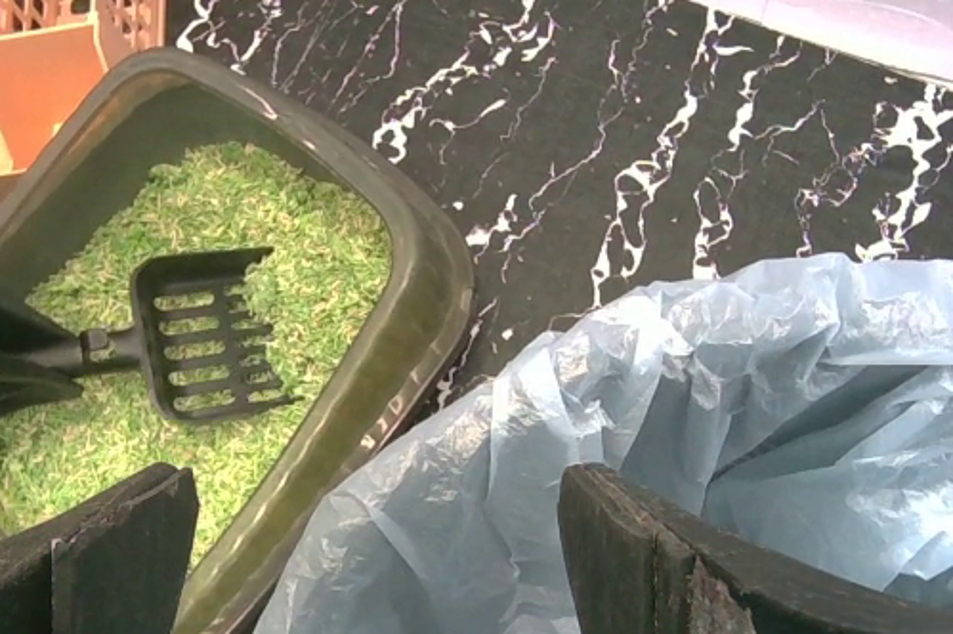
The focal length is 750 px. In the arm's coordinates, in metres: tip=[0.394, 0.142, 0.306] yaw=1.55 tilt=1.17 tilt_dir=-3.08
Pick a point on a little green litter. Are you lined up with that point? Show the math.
Little green litter: at (44, 459)
Spot straight below the gripper: (366, 478)
Gap right in the picture ≈ -0.244 m
Gap up in the picture ≈ 0.056 m
Picture right, in the arm's axes = (cos(yaw), sin(yaw)) = (cos(1.55), sin(1.55)) = (0.021, 1.000)
Picture up, in the arm's axes = (-sin(yaw), cos(yaw)) = (-1.000, 0.021)
Move = gap right × picture right + gap up × picture up = -0.244 × (0.021, 1.000) + 0.056 × (-1.000, 0.021) = (-0.061, -0.243) m
Target = tip + move = (0.394, 0.142) + (-0.061, -0.243) = (0.333, -0.101) m
Distance to move = √((-0.061)² + (-0.243)²) = 0.251 m
Lined up (within 0.02 m)? 0.251 ≥ 0.02, so no
